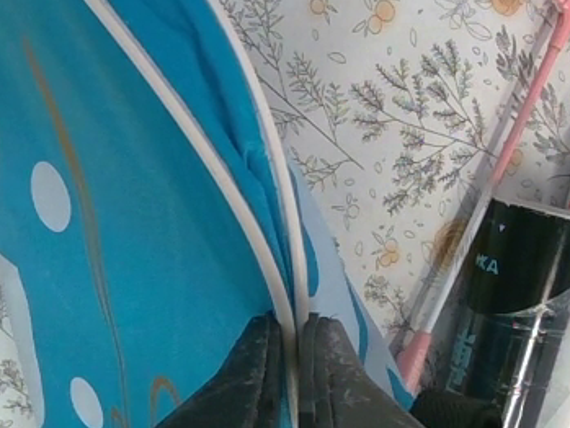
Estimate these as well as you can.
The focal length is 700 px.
Depth comparison between the point at (121, 237) and the point at (544, 342): which is farther? Reply in plain English.
Answer: Of the pair the point at (121, 237) and the point at (544, 342), the one farther out is the point at (544, 342).
What is the depth value of the point at (67, 291), in millimeters? Reply in plain English.
Answer: The distance from the camera to the point at (67, 291) is 207mm.
What is the distance between the camera and the point at (497, 332), in millimeters? Reply in plain English.
Answer: The point at (497, 332) is at a depth of 421mm.
Find the distance between the point at (497, 332) and the point at (67, 291). (Unit: millimeters) Reply in plain English.
Answer: The point at (497, 332) and the point at (67, 291) sit about 293mm from each other.
Is it the point at (464, 352) or the point at (61, 7) that's farther from the camera? Reply in plain English.
Answer: In this photo, of the point at (464, 352) and the point at (61, 7), the more distant one is the point at (464, 352).
